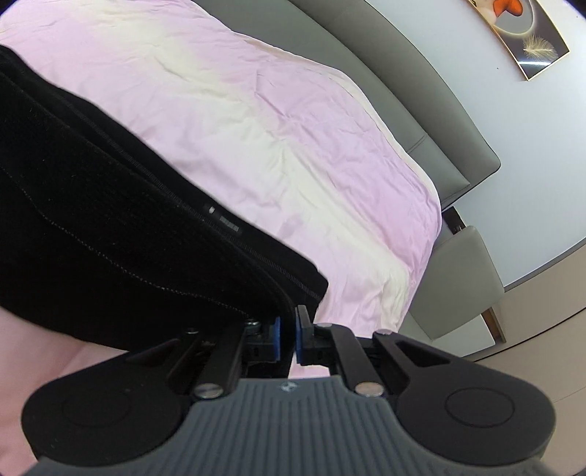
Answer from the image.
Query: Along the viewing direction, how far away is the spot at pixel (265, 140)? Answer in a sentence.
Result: The distance from the camera to the spot at pixel (265, 140) is 21.6 in.
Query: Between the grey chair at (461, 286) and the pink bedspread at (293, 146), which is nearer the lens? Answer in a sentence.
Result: In the depth comparison of the pink bedspread at (293, 146) and the grey chair at (461, 286), the closer one is the pink bedspread.
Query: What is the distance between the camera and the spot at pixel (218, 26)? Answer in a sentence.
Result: The camera sees the spot at pixel (218, 26) at a depth of 26.4 in.
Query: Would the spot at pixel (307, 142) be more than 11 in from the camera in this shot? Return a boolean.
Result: True
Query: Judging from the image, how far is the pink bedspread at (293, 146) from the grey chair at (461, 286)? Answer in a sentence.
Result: Between the pink bedspread at (293, 146) and the grey chair at (461, 286), the distance is 29.6 in.
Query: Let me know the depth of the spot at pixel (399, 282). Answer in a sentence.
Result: In this image, the depth of the spot at pixel (399, 282) is roughly 24.0 in.
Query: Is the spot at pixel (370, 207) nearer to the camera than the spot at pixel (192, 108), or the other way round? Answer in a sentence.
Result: Of the two, the spot at pixel (192, 108) and the spot at pixel (370, 207), the one nearest the camera is the spot at pixel (192, 108).
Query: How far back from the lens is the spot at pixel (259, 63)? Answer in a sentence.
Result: The distance between the camera and the spot at pixel (259, 63) comes out to 27.2 in.
